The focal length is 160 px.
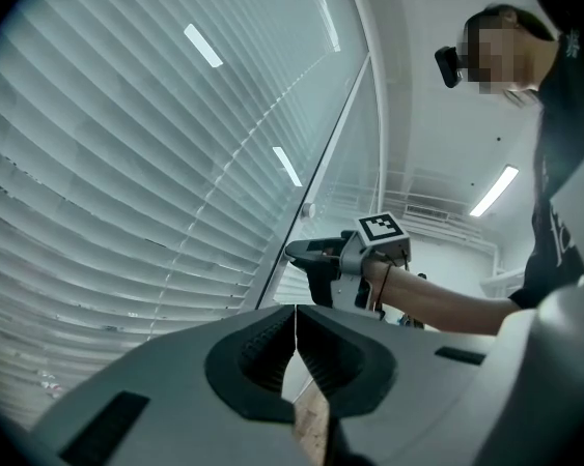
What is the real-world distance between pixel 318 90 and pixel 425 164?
10.858 feet

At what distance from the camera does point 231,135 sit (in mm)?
179

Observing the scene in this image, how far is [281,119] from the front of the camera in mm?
242

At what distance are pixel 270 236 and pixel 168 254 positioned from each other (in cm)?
17.6

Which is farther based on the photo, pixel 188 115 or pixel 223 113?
pixel 223 113

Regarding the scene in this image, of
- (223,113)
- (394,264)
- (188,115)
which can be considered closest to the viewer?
(188,115)

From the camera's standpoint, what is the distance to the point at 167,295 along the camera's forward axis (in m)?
0.157

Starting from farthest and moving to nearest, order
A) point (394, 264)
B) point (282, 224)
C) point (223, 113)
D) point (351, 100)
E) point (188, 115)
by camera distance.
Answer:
point (351, 100) > point (282, 224) > point (394, 264) > point (223, 113) > point (188, 115)

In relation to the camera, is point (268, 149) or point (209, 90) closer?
point (209, 90)

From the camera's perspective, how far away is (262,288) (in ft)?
0.909

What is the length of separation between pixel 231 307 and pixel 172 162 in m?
0.238

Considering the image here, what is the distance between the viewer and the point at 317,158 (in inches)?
13.85

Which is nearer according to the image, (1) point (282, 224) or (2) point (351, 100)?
(1) point (282, 224)

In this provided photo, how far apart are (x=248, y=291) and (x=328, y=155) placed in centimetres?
36.0

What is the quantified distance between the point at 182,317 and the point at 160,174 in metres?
0.185

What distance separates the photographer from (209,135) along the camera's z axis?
15.3cm

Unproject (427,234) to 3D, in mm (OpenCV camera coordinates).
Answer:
(3350, 72, 3155)

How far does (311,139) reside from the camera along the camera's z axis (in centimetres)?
33.3

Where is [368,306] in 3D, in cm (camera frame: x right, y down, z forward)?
(10.0, 9.7, 18.4)

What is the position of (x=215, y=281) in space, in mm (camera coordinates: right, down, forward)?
(-114, 73, 216)

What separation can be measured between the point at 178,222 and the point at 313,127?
1.142 feet

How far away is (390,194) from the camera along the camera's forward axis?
352.9cm

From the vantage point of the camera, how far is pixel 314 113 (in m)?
0.318
